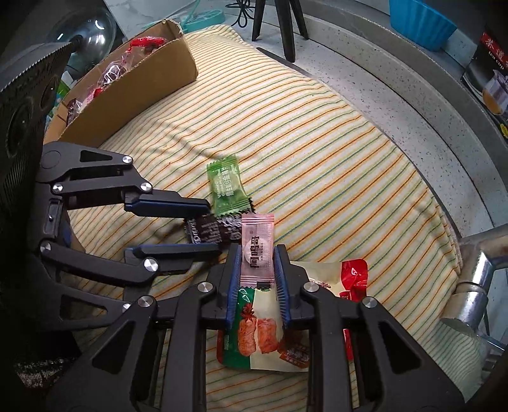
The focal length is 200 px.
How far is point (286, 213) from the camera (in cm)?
13.1
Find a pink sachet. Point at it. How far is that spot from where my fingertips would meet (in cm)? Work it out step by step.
Where the fingertips would meet: at (256, 254), depth ≈ 12.9 cm
Pink sachet: at (258, 226), depth ≈ 12.4 cm
Ahead = object depth - fingertip depth = 12.4 - 12.9 = -0.5 cm
Right of the fingertips ≈ 0.1 cm
Down from the fingertips ≈ -2.0 cm
Straight-line distance = √(ahead² + right² + down²) = √((-0.5)² + 0.1² + (-2.0)²) = 2.1 cm
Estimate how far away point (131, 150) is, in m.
0.175
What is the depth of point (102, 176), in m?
0.102
